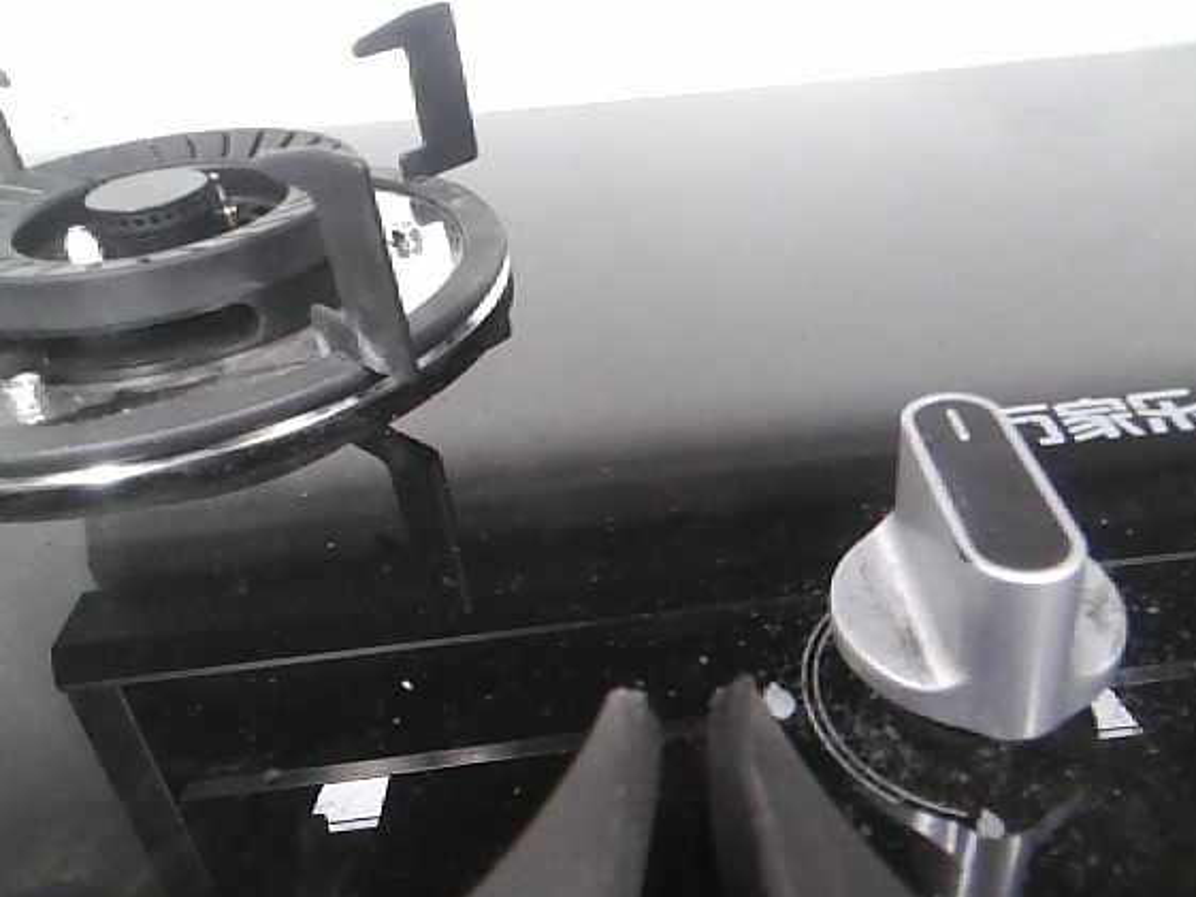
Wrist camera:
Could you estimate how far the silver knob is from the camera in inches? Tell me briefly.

Maybe 5.2 in.

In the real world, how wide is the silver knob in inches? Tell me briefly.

1.5 in

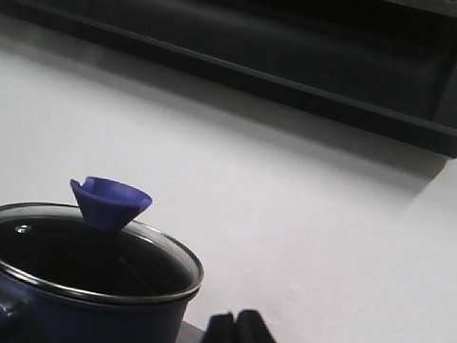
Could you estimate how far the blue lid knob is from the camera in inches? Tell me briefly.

Maybe 13.3 in.

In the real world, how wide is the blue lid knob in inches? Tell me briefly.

1.9 in

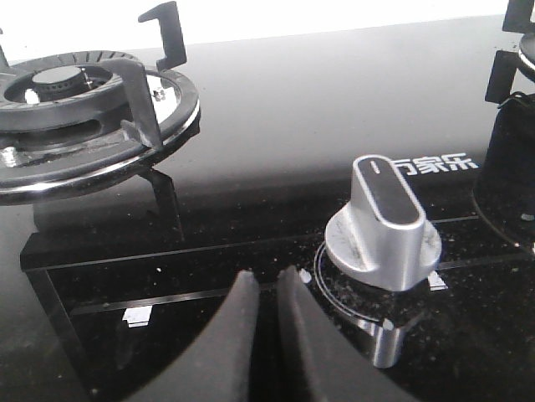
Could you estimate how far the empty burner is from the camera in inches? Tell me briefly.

Maybe 10.1 in.

